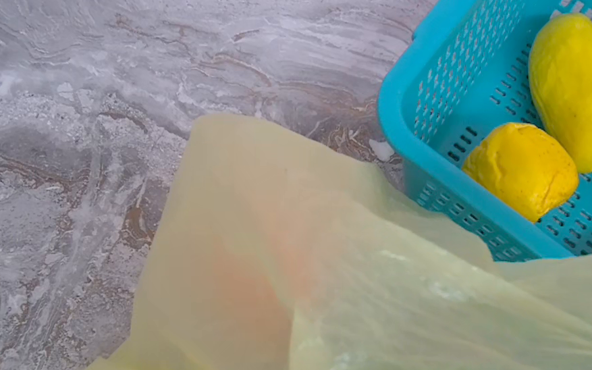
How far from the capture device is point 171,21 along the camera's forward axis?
1.337ft

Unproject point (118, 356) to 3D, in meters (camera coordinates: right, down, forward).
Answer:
(-0.117, 0.106, 0.292)

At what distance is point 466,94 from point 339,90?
103mm

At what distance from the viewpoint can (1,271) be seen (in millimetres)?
319

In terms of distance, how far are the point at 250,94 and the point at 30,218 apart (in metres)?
0.184

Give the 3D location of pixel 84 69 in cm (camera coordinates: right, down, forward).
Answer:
(-16.6, -8.1, 38.6)

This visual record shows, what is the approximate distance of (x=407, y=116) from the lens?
10.89 inches

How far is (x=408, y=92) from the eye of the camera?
266mm

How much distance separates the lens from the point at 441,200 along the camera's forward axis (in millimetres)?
272

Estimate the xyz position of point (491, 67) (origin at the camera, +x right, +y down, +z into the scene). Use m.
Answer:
(0.164, -0.089, 0.392)

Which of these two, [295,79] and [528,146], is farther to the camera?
[295,79]

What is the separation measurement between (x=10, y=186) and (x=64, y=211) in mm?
44

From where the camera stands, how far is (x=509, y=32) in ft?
1.280

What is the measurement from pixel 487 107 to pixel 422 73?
0.438 ft

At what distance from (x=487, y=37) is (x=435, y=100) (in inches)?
2.64

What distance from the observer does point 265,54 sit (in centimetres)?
39.7

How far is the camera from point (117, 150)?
1.176ft

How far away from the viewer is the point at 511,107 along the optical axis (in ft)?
1.246

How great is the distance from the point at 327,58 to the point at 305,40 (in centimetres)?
2.4
